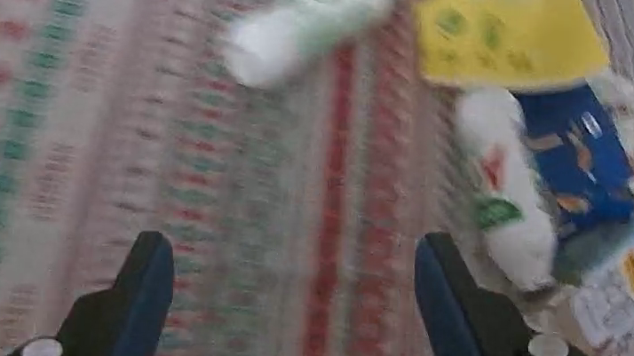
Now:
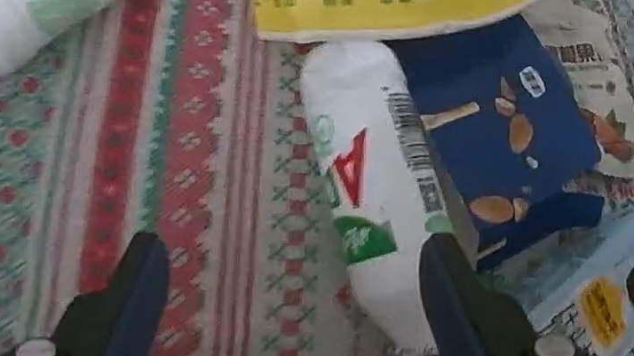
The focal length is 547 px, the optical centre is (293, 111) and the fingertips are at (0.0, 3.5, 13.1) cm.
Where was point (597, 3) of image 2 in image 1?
[628, 73]
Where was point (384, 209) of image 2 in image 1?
[515, 195]
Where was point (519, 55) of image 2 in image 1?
[583, 107]
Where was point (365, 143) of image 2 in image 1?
[503, 154]
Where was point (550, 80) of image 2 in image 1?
[603, 125]
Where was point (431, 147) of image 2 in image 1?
[535, 161]
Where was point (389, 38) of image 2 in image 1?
[514, 90]
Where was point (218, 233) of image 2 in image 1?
[405, 207]
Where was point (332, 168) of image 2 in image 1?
[480, 169]
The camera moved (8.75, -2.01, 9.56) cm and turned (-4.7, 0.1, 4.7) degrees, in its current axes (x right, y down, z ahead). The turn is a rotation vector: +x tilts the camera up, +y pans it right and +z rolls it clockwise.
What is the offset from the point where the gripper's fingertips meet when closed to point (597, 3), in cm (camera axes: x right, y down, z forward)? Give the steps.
In image 1: (628, 73)
Lens distortion: too large to triangulate
Depth by eye ~ 28.3 cm
Right of the camera ~ 17.9 cm
Down from the camera ~ -6.3 cm
Offset = (right, down, depth) - fingertips = (17.9, -6.3, 28.3) - (0.0, 3.5, 13.1) = (17.9, -9.8, 15.2) cm
If I closed now, would that point be between the fingertips? no
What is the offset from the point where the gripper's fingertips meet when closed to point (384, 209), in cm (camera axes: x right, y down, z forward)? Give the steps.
In image 1: (515, 195)
Lens distortion: too large to triangulate
Depth by eye ~ 17.5 cm
Right of the camera = (x - centre x) * depth / focal length = (384 - 293) * 17.5 / 547 = 2.9 cm
Down from the camera = (y - centre y) * depth / focal length = (209 - 111) * 17.5 / 547 = 3.1 cm
Offset = (right, down, depth) - fingertips = (2.9, 3.1, 17.5) - (0.0, 3.5, 13.1) = (2.9, -0.4, 4.4) cm
If I closed now, would that point be between the fingertips? no
